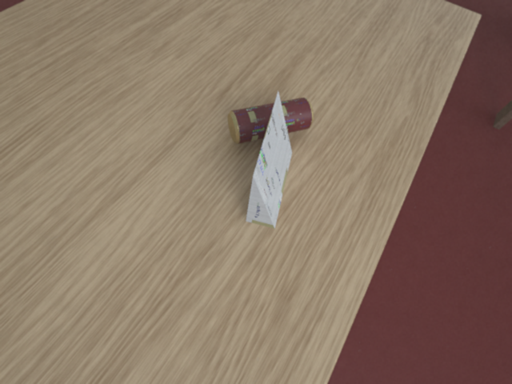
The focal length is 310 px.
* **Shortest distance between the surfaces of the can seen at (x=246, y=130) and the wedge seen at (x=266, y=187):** 0.004 meters
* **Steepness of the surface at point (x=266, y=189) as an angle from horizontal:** 70 degrees
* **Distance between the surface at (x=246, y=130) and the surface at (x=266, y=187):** 0.125 meters
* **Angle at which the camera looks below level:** 60 degrees
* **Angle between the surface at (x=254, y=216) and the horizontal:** 90 degrees
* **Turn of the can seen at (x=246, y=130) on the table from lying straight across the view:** 19 degrees
